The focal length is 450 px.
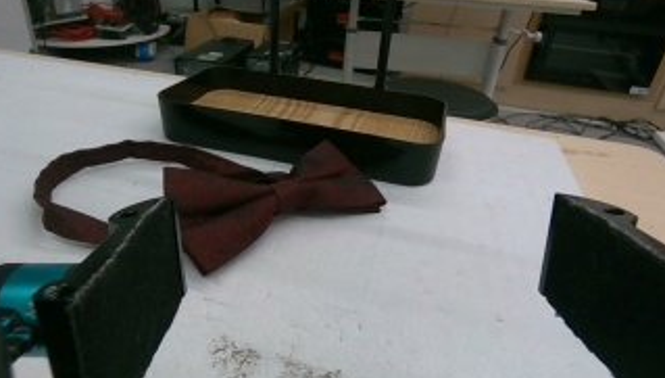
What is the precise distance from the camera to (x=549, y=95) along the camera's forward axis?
7.941 feet

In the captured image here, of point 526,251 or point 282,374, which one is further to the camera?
point 526,251

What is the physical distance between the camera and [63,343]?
0.058 metres

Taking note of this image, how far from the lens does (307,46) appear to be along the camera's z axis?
2850mm

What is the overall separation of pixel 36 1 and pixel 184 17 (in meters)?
0.859

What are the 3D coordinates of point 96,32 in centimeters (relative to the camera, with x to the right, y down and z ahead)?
(-136.8, -90.8, 258.9)

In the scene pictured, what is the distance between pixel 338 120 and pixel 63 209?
0.671 feet

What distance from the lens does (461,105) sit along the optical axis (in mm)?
1143

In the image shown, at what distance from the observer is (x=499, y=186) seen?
0.997ft

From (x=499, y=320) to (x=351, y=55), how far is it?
1.731m

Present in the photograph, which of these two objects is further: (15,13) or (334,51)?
(334,51)

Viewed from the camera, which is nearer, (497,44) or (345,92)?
(345,92)

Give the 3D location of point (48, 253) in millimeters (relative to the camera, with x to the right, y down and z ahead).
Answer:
(-133, 30, 205)

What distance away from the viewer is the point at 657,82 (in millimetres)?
2269

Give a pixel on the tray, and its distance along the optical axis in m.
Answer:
[311,145], 0.294 m

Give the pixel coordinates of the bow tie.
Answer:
(265, 201)

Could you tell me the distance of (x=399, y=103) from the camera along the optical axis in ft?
1.206

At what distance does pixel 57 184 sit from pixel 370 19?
5.912ft

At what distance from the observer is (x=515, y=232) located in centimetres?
25.7
